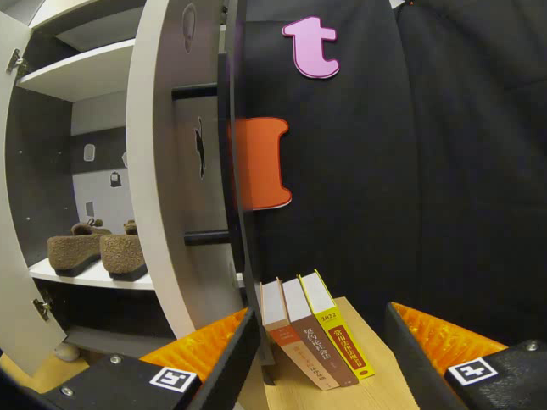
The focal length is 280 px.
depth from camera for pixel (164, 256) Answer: 13.8 cm.
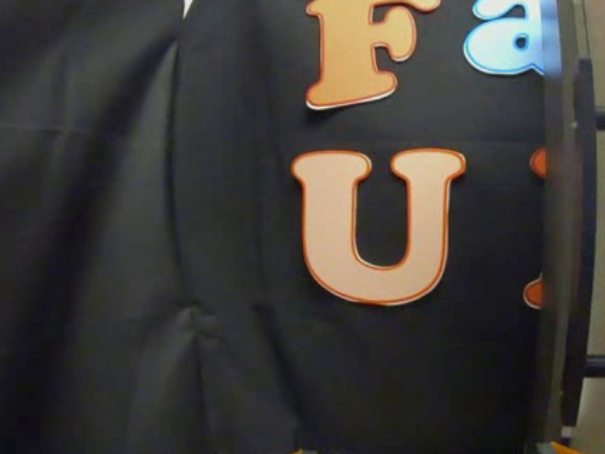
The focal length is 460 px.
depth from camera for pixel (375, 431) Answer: 80.5 cm.
